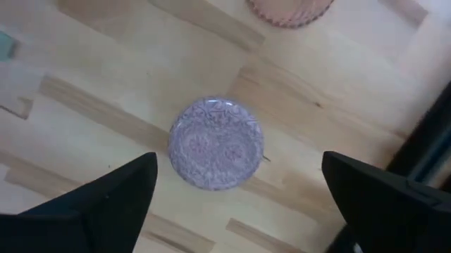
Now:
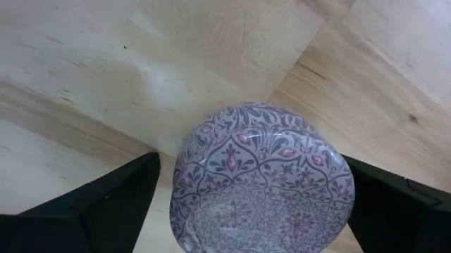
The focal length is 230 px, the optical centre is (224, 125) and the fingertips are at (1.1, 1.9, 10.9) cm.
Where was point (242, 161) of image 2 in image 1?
[198, 113]
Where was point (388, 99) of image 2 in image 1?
[298, 93]
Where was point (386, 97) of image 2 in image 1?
[297, 92]
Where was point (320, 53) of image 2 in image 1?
[251, 70]
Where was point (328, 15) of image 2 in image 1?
[250, 50]
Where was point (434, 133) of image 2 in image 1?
[335, 114]
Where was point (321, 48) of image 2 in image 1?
[251, 67]
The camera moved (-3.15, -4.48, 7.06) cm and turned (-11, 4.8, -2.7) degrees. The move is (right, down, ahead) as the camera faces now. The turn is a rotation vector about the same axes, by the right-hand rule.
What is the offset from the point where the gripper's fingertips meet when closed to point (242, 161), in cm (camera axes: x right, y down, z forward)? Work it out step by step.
Same point in image 1: (198, 113)
Lens distortion: small
Corrected for the turn = (198, 113) rotated by (11, -4.8, 2.7) degrees = (179, 65)
Parallax in y = 65 − 161 = -96 px
Pixels from centre = 65 − 125 = -60 px
Depth = (focal length × move down − pixels from centre × move ahead) / parallax = (230 × (-4.48) − (-60) × 7.06) / (-96) = (-1030.4 − (-423.6)) / (-96) = -606.8 / (-96) = 6.3 cm
Right of the camera = (x − centre x) × depth / focal length = (242 − 224) × 6.3 / 230 = 0.5 cm
Down from the camera = (y − centre y) × depth / focal length = (161 − 125) × 6.3 / 230 = 1.0 cm
From the fingertips = (right, down, depth) − fingertips = (0.5, 1.0, 6.3) − (1.1, 1.9, 10.9) = (-0.6, -0.9, -4.6) cm
If I closed now, would that point be between the fingertips? no
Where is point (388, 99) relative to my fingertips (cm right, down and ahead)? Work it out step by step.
Same point in image 1: (298, 93)
Lens distortion: small
Corrected for the turn = (298, 93) rotated by (11, -4.8, 2.7) degrees = (282, 51)
Parallax in x = 282 − 388 = -106 px
Pixels from centre = 282 − 224 = 58 px
Depth = (focal length × move right − pixels from centre × move ahead) / parallax = (230 × (-3.15) − 58 × 7.06) / (-106) = (-724.5 − 409.48) / (-106) = -1133.98 / (-106) = 10.7 cm
Right of the camera ≈ 7.8 cm
Down from the camera ≈ -1.2 cm
From the fingertips = (right, down, depth) − fingertips = (7.8, -1.2, 10.7) − (1.1, 1.9, 10.9) = (6.7, -3.1, -0.2) cm
If I closed now, would that point be between the fingertips? no
